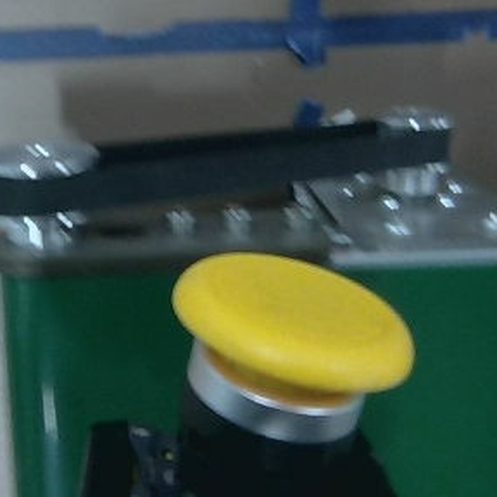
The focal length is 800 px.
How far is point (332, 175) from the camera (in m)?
0.206
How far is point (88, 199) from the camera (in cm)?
18.5
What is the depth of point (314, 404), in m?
0.133
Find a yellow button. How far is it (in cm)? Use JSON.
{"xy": [287, 321], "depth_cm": 13.8}
